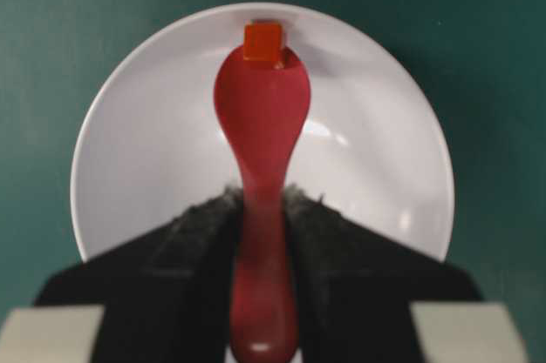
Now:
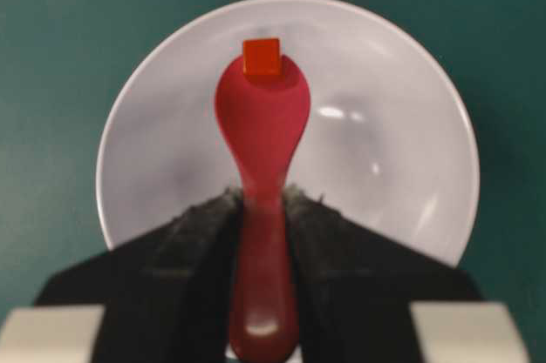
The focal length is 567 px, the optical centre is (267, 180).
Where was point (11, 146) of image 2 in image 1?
out of view
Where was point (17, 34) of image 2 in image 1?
out of view
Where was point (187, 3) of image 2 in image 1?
out of view
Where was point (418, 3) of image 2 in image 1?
out of view
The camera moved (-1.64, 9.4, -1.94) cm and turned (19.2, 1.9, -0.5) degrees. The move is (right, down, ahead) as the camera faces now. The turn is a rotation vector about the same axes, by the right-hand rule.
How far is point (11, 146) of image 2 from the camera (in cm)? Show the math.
Match in image 1: out of view, so can't triangulate
Depth ≈ 31.7 cm
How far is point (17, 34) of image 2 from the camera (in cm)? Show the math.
Match in image 1: out of view, so can't triangulate
Depth ≈ 33.6 cm
